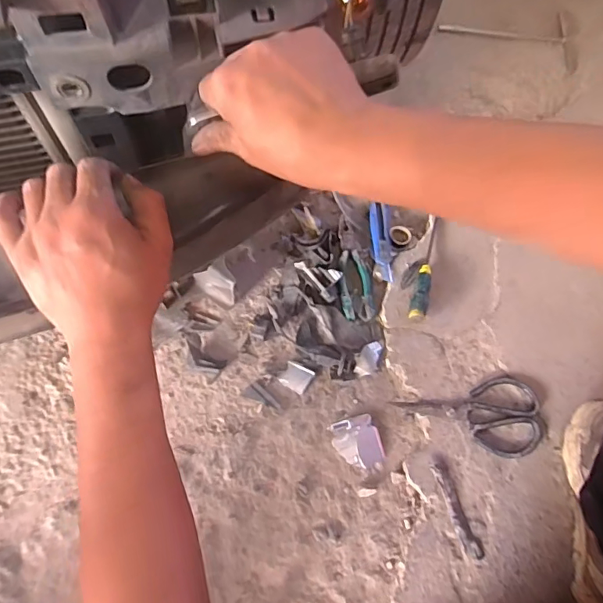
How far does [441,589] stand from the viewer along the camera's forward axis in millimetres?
674

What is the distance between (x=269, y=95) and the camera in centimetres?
28.5

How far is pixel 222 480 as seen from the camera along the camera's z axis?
735 mm

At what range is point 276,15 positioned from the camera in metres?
0.35

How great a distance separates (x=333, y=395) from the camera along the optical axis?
788 mm

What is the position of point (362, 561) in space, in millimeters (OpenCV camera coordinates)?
(85, 364, 699)

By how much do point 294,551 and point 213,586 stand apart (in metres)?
0.12

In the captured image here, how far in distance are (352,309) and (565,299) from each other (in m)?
0.34

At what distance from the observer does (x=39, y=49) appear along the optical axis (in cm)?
31.4

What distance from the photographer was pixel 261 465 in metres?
0.75

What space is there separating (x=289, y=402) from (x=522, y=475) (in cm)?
35.8

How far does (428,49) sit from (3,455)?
115.2cm

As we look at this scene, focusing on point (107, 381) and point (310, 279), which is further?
point (310, 279)

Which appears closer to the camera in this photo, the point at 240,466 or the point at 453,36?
the point at 240,466

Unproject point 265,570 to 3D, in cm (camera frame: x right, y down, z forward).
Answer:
(-5.1, 37.6, 69.7)

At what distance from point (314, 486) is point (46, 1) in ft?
2.15

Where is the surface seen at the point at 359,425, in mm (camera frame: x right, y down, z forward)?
(89, 190, 766)

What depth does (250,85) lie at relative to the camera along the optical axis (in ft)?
0.93

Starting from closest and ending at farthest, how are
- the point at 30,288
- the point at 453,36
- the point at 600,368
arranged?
the point at 30,288, the point at 600,368, the point at 453,36

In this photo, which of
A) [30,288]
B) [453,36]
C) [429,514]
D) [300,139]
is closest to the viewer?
[300,139]

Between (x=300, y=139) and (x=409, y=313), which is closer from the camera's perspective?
(x=300, y=139)

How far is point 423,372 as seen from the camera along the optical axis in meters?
0.80

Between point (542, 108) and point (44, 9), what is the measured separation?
3.369ft
